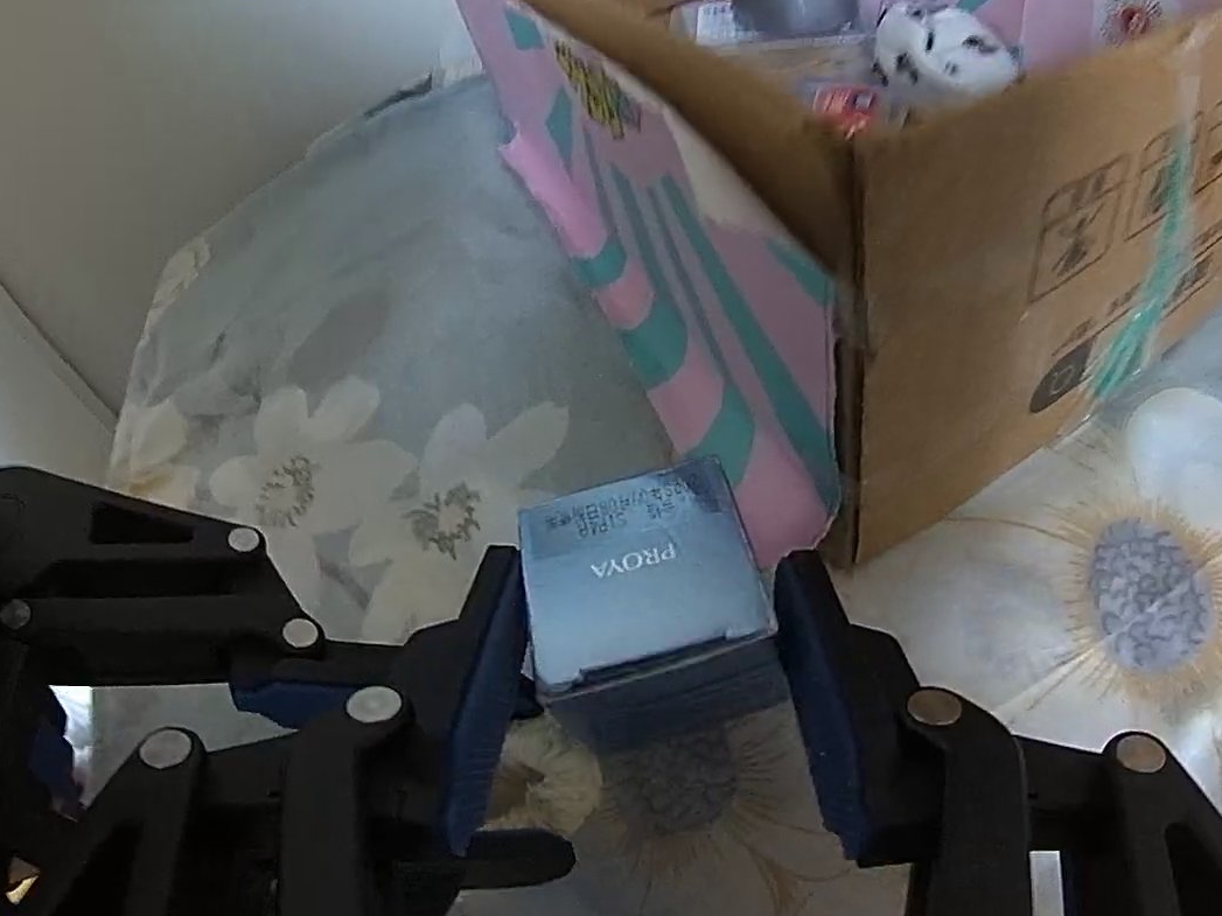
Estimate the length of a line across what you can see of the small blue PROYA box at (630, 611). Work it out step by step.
Real size ≈ 3.7 cm
Edges: (531, 639), (761, 576)
Size in the image = sqrt((761 - 531)^2 + (639 - 576)^2) = 238 px
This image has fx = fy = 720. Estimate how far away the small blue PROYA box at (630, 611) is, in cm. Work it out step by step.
Distance from the camera = focal length * real size / size in the image = 720 * 3.7 / 238 = 11.2 cm
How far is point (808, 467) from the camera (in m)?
0.132
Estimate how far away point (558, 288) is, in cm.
23.9
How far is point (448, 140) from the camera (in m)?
0.328
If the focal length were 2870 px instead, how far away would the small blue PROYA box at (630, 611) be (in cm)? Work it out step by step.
Distance from the camera = focal length * real size / size in the image = 2870 * 3.7 / 238 = 44.6 cm
